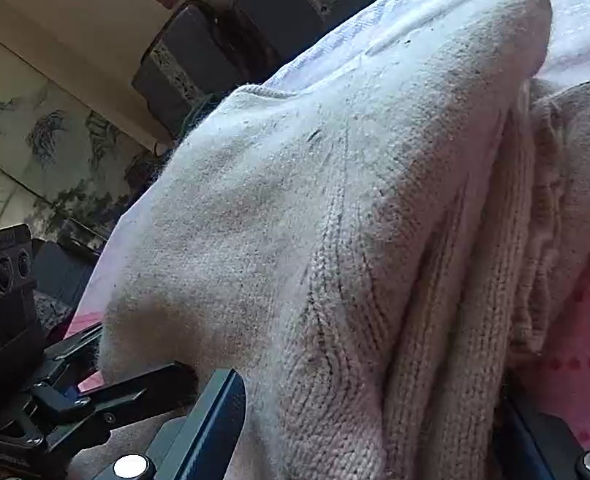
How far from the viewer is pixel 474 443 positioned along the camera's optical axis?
81 millimetres

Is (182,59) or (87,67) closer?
(182,59)

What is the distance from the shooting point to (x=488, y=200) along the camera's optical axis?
103 mm

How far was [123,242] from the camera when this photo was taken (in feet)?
2.221

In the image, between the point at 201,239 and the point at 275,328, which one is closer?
the point at 275,328

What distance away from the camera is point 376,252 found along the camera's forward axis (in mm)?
94

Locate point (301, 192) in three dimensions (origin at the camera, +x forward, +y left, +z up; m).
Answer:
(0.135, -0.002, 0.014)

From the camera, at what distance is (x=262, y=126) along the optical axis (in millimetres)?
195

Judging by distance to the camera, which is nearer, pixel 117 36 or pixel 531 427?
pixel 531 427

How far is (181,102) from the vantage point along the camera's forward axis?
5.543 feet

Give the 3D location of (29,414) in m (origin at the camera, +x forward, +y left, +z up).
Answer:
(0.171, 0.126, -0.077)

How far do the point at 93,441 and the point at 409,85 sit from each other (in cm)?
16.7

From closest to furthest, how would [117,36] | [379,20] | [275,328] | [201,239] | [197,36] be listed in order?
[275,328], [201,239], [379,20], [197,36], [117,36]

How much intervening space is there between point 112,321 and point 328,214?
141 mm

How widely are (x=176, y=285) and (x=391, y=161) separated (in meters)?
0.106

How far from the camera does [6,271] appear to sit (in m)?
0.209

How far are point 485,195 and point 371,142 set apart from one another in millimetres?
32

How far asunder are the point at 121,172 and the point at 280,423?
2.175 metres

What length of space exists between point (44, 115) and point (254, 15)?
1.188 meters

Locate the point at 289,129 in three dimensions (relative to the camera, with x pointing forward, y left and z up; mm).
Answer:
(168, 3, 42)

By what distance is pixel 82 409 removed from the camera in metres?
0.157

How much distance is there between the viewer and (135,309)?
19.1 cm

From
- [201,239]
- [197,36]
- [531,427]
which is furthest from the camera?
[197,36]
